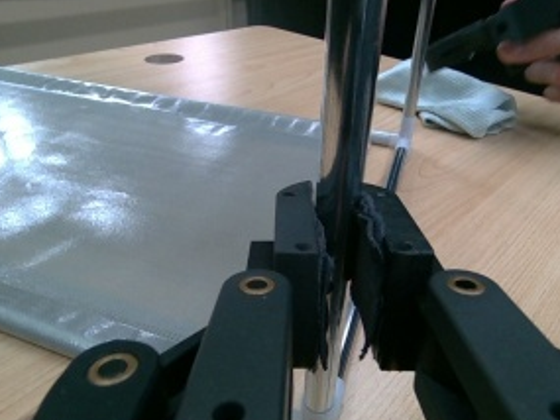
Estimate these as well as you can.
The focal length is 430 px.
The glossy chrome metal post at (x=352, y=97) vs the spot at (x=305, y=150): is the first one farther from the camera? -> No.
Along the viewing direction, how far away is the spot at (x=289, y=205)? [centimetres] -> 9.7 centimetres from the camera.
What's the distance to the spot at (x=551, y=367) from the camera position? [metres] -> Around 0.054 metres.
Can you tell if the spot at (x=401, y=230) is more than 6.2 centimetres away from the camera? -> Yes.
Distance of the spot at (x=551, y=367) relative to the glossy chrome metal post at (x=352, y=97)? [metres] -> My estimate is 0.054 metres.
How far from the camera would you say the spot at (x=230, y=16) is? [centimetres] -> Its depth is about 188.2 centimetres.
